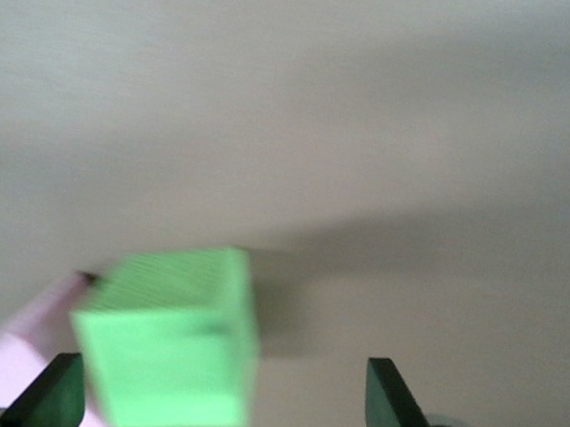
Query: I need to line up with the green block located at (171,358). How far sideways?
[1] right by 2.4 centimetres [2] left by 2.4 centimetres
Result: 2
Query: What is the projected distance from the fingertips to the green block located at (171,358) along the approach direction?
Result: 2.9 centimetres
